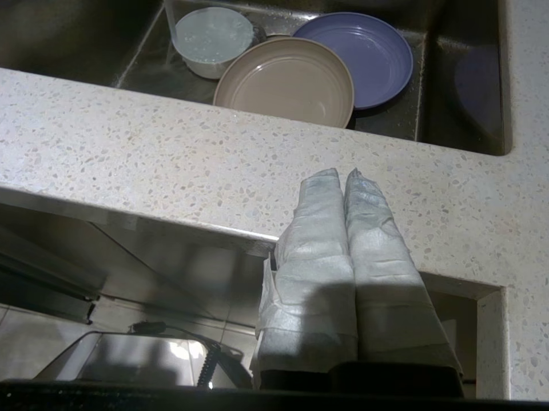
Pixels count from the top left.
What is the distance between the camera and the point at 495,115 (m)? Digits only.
0.287
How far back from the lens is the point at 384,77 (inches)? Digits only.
21.9
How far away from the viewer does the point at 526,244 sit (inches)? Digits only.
8.9
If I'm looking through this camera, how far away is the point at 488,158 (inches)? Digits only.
10.0
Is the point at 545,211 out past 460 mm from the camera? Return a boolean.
false
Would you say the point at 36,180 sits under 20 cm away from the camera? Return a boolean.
false
